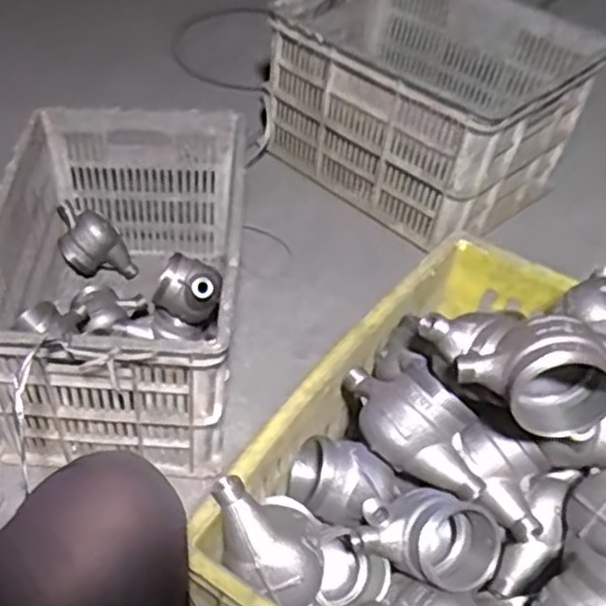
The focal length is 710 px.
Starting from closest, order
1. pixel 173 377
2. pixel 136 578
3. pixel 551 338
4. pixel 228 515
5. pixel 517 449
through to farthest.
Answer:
pixel 136 578, pixel 228 515, pixel 551 338, pixel 517 449, pixel 173 377

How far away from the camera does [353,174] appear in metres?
1.363

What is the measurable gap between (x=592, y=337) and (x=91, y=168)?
78.9 centimetres

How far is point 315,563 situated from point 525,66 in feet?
3.492

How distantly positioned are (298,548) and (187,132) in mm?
710

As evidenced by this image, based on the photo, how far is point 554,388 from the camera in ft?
2.230

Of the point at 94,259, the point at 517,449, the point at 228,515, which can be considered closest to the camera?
the point at 228,515

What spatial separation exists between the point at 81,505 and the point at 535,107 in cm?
98.5

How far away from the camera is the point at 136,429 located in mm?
882

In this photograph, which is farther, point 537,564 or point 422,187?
point 422,187

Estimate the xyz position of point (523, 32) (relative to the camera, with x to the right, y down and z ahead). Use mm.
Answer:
(336, -419, 1358)

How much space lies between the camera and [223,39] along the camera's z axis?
1.647 metres

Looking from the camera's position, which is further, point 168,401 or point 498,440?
point 168,401

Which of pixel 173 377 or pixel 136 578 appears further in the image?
pixel 173 377

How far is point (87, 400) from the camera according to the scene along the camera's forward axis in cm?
84.0

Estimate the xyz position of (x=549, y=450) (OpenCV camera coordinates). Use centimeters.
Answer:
(21.9, 14.1, 69.7)

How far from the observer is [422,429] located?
660 millimetres

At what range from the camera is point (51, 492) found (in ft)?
1.449

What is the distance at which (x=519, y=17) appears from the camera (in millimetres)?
1352

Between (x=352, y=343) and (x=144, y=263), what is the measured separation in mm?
629

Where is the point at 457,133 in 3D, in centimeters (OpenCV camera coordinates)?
(21.0, -23.4, 117.5)

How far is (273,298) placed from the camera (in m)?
1.209

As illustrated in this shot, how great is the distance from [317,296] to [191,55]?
74.2cm
